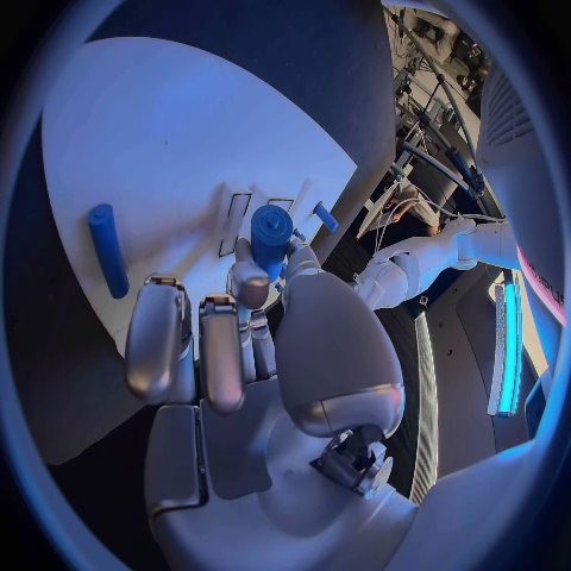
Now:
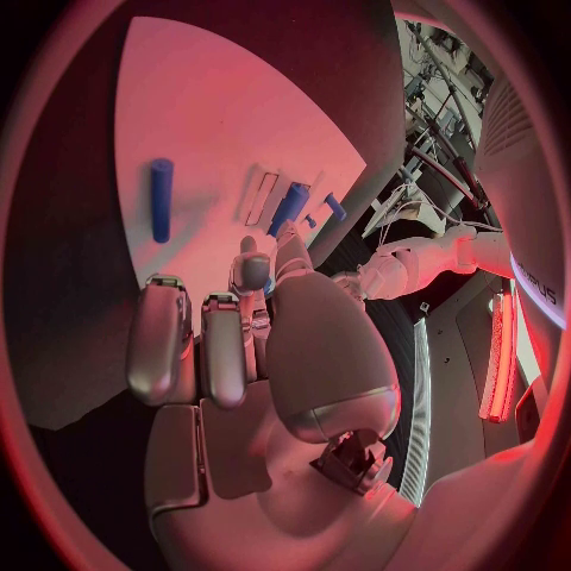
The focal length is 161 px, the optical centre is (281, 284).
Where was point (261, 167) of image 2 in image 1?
[229, 188]
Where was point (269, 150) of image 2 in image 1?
[236, 166]
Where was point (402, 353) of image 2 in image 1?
[404, 350]
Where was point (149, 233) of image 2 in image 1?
[105, 288]
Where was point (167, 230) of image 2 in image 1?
[123, 283]
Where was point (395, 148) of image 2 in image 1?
[387, 144]
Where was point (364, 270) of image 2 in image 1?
[361, 280]
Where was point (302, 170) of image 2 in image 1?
[283, 183]
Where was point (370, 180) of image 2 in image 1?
[362, 182]
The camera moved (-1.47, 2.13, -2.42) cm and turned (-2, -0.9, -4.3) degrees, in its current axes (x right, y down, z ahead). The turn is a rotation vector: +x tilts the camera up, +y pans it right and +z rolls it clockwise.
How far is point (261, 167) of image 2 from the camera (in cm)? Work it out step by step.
Match in image 1: (229, 188)
Lens distortion: too large to triangulate
Estimated depth ≈ 13.2 cm
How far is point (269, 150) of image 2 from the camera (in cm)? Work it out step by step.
Match in image 1: (236, 166)
Lens distortion: too large to triangulate
Estimated depth ≈ 12.4 cm
